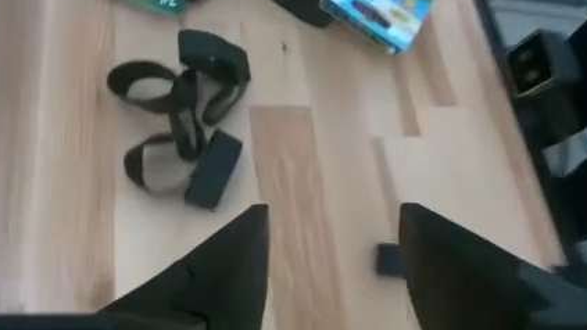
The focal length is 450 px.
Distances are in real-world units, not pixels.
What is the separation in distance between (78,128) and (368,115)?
20.0cm

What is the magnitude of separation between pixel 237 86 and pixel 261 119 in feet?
0.096

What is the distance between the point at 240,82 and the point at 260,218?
21.6 centimetres

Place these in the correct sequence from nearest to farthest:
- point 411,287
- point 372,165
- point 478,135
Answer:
point 411,287 < point 372,165 < point 478,135

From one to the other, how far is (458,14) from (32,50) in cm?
34.8

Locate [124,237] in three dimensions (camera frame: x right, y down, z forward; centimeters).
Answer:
(-9.7, 4.2, 26.1)

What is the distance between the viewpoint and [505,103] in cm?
38.4

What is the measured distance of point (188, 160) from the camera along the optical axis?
11.20 inches

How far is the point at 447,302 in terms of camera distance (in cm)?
8.1

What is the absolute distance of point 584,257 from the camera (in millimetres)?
349

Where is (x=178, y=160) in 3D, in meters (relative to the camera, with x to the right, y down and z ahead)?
(-0.073, -0.003, 0.286)

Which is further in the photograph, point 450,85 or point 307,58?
point 450,85

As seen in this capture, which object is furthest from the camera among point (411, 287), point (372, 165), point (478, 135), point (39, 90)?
point (478, 135)

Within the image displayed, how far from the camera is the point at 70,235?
254 millimetres

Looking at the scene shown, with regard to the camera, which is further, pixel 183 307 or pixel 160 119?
pixel 160 119

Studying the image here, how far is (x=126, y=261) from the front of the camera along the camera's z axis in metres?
0.258

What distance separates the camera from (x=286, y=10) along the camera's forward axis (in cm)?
35.2

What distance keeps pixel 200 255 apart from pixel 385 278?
24.0 cm

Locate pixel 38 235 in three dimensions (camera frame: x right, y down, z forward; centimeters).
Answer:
(-14.0, 3.8, 24.9)

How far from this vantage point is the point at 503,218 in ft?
1.121

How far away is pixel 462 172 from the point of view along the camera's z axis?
1.133ft

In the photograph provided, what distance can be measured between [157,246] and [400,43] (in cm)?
20.9

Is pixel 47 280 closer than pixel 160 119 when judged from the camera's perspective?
Yes
